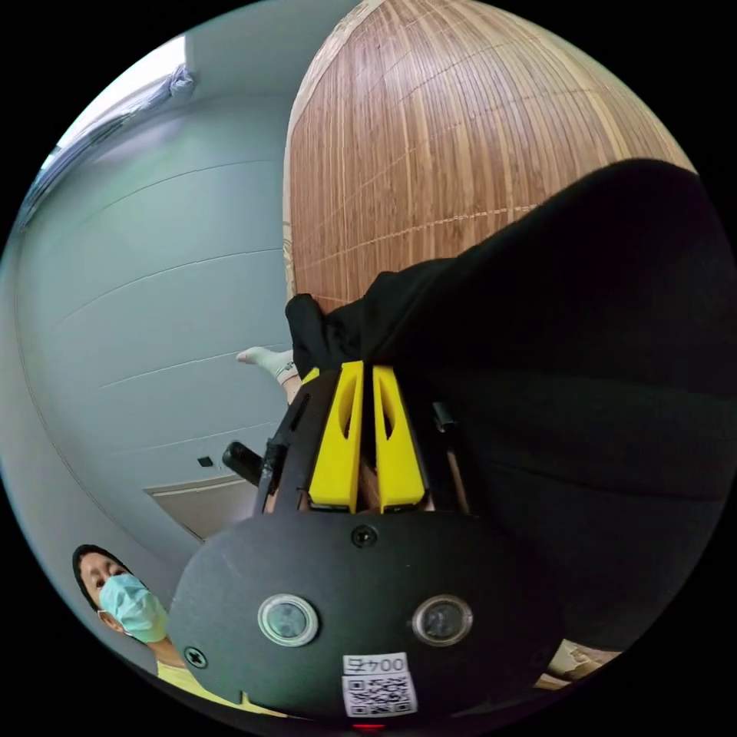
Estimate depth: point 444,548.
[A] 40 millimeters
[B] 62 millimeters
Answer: [A] 40 millimeters
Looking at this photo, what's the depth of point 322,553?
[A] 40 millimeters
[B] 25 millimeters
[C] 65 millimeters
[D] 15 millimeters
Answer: [A] 40 millimeters
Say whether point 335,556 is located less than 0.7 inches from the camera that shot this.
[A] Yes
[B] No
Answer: [B] No
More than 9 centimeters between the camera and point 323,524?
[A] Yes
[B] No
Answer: [B] No
